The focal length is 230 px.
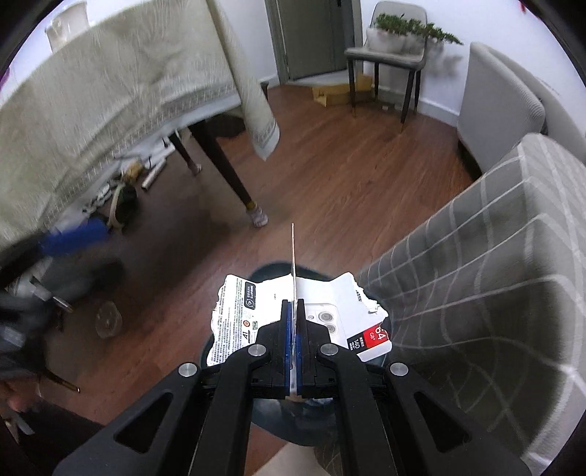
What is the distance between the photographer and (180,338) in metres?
0.562

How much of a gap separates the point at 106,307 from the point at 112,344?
13.9 centimetres

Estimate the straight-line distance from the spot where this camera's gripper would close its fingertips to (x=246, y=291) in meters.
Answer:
0.036

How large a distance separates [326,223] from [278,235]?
15.8cm

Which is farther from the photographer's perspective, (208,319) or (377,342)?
(208,319)

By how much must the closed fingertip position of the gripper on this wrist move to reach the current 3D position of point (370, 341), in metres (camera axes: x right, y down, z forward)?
(0.041, 0.015, -0.020)

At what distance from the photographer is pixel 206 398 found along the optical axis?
62mm

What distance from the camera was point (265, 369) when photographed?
73mm

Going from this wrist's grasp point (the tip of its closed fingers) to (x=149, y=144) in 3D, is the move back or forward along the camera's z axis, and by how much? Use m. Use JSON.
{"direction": "forward", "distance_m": 0.171}

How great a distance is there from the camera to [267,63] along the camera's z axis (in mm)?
1552

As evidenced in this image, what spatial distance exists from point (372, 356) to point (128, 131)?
424 mm

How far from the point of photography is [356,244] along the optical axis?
0.667m

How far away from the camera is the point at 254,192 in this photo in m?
0.856

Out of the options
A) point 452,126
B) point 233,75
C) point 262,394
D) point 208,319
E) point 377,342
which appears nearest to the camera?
point 262,394

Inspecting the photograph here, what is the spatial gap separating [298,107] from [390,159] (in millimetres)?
805

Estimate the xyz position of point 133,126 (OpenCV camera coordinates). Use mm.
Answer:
(-260, -197, 259)

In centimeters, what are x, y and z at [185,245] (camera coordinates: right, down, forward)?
(-38.8, -0.6, 75.2)

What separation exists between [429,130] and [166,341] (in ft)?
5.297

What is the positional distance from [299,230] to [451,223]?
58.2cm

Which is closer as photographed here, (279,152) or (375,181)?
(375,181)

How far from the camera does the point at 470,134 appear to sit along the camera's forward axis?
26.92 inches

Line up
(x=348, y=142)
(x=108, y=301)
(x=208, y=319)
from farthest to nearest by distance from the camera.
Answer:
(x=348, y=142) > (x=108, y=301) > (x=208, y=319)

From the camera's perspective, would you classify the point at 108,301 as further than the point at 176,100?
Yes

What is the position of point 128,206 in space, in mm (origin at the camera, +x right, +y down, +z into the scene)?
(-829, -203, 902)

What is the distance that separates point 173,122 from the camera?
1.041 feet

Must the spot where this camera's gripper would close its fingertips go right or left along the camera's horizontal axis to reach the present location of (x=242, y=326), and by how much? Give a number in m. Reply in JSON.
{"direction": "left", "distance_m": 0.031}

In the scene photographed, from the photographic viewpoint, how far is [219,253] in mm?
713
